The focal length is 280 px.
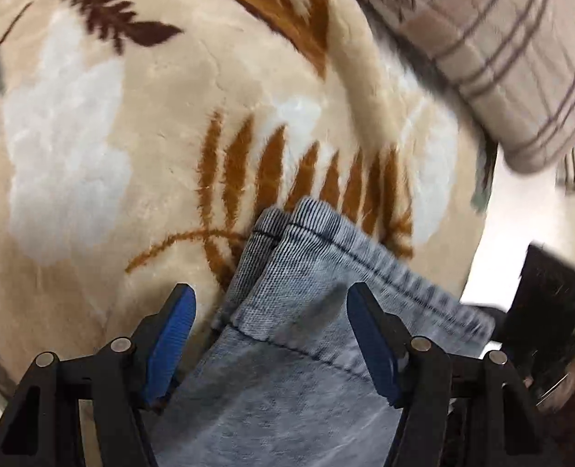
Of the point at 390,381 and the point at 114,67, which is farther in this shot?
the point at 114,67

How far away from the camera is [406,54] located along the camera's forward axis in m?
0.150

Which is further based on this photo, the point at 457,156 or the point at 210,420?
the point at 457,156

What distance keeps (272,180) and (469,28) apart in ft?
0.519

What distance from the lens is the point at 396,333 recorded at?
0.090m

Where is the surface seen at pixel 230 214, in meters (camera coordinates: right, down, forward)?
(-0.027, -0.009, 0.130)

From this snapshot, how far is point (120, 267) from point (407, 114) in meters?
0.182

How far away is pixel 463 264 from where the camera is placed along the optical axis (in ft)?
0.659

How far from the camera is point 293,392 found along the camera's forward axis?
5.48 inches

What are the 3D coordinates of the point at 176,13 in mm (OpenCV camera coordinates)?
(-56, -113, 105)

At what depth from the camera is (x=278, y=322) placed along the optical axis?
133 mm

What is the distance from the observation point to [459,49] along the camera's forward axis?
12.6 centimetres

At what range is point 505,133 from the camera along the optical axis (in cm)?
16.7

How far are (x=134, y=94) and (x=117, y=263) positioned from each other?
8.1 centimetres

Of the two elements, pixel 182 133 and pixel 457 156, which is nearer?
pixel 182 133

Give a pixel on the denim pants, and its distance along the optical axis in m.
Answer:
[285,373], 0.137 m

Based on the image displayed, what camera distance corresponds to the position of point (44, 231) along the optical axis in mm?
101

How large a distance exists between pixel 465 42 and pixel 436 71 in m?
0.038
